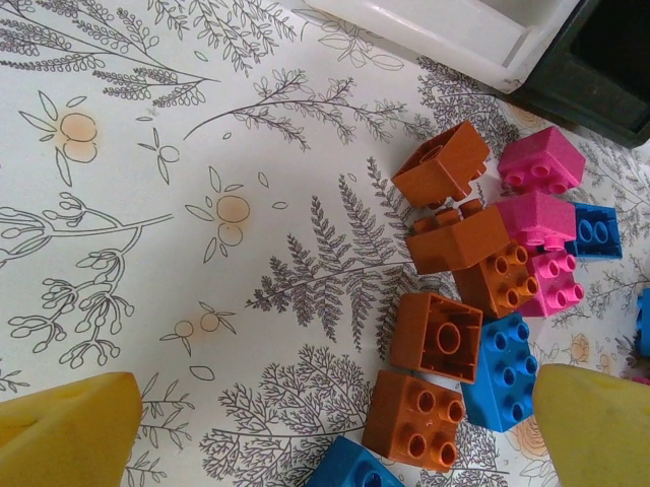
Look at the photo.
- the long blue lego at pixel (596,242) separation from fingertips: 21.5cm.
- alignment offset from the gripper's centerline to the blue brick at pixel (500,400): Right by 7.5cm, down by 6.9cm.
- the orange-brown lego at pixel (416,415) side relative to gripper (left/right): Right.
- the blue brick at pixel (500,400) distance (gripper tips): 11.8cm.
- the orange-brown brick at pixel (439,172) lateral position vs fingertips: Right by 4.5cm.
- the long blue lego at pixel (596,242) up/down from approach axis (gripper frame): Down by 3.0cm.
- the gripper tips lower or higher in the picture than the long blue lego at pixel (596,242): Lower.
